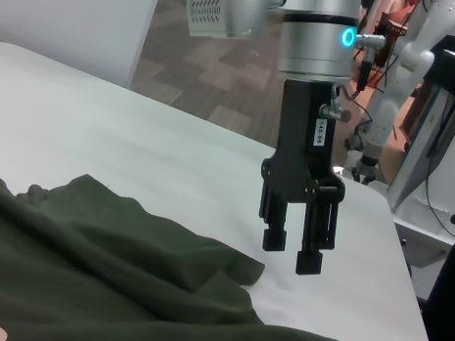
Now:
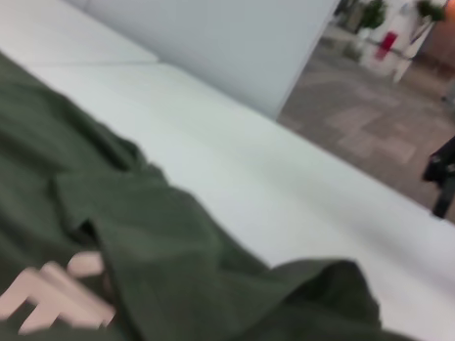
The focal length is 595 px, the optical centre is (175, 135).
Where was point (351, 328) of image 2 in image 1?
[229, 334]
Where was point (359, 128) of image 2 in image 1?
[217, 59]
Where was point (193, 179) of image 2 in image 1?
[46, 183]
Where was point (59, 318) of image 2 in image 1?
out of view
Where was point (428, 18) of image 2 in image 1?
out of view
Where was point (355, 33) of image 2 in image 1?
out of view
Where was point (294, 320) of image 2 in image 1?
out of view
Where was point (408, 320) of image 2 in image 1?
[284, 288]
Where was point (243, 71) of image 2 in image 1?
[87, 39]
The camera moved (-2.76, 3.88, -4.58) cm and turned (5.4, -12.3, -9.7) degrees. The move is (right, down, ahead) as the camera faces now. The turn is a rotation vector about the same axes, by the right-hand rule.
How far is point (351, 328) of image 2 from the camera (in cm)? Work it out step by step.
Same point in image 1: (229, 334)
Lens distortion: small
Corrected for the turn = (229, 334) rotated by (-5.4, 12.3, 9.7) degrees = (324, 426)
Disparity in y = 426 − 328 = 98 px
Pixels from centre = 426 − 135 = 291 px
Depth = (focal length × move down − pixels from centre × move ahead) / disparity = (595 × 3.88 − 291 × (-4.58)) / 98 = (2308.6 − (-1332.78)) / 98 = 3641.38 / 98 = 37.2 cm
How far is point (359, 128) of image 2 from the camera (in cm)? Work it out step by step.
Same point in image 1: (217, 59)
Lens distortion: small
Corrected for the turn = (217, 59) rotated by (-5.4, 12.3, 9.7) degrees = (356, 133)
Disparity in y = 133 − 128 = 5 px, too small to triangulate
Depth ≈ 463.6 cm
